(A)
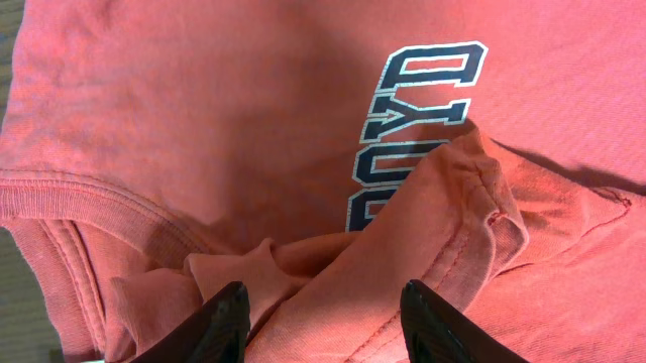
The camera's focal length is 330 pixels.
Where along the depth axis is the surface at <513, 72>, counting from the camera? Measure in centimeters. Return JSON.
{"estimate_cm": 14.7}
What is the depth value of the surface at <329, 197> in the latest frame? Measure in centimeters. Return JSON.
{"estimate_cm": 14.4}
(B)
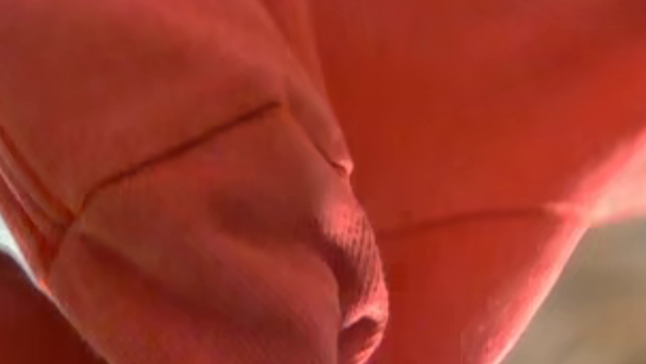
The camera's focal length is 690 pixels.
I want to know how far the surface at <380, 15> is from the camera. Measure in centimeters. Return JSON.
{"estimate_cm": 19.2}
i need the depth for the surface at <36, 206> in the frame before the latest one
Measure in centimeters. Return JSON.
{"estimate_cm": 13.7}
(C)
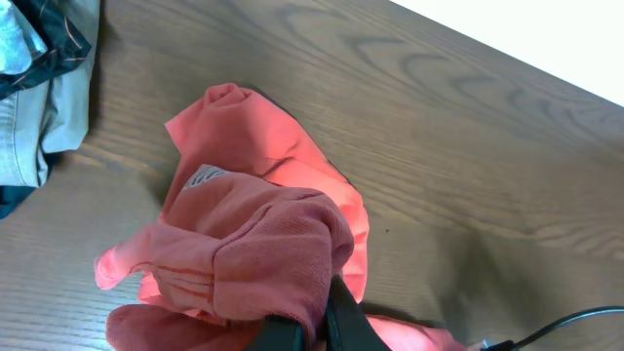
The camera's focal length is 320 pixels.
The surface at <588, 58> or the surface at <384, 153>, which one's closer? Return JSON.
{"estimate": "surface at <384, 153>"}
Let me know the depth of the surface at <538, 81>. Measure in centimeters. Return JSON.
{"estimate_cm": 61.9}
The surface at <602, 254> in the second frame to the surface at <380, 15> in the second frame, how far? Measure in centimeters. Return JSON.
{"estimate_cm": 21.3}
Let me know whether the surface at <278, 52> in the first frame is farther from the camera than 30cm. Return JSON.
{"estimate": false}
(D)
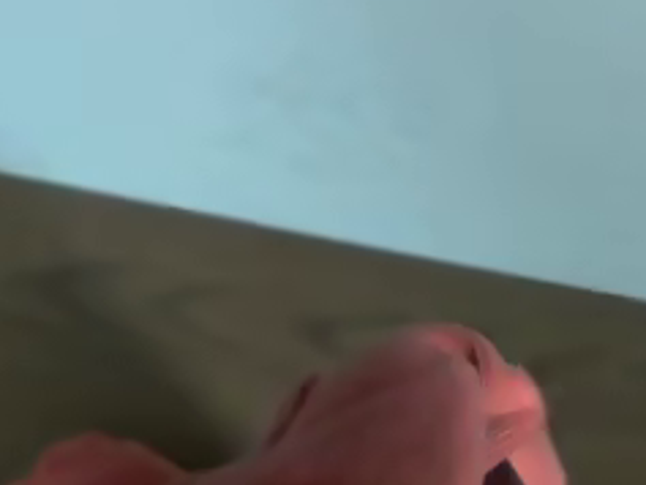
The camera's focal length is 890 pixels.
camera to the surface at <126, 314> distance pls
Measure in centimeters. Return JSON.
{"estimate_cm": 66.8}
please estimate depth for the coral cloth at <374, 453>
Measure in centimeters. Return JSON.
{"estimate_cm": 8.4}
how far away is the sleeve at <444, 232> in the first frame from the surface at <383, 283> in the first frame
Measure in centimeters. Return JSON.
{"estimate_cm": 2.9}
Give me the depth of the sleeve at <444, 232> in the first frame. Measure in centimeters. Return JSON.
{"estimate_cm": 12.1}
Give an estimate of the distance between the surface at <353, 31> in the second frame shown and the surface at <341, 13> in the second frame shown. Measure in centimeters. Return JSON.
{"estimate_cm": 0.7}
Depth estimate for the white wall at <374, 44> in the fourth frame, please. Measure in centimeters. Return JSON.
{"estimate_cm": 63.5}
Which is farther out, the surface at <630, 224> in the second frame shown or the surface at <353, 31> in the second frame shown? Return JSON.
{"estimate": "surface at <630, 224> in the second frame shown"}
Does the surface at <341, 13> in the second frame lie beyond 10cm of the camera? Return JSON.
{"estimate": true}
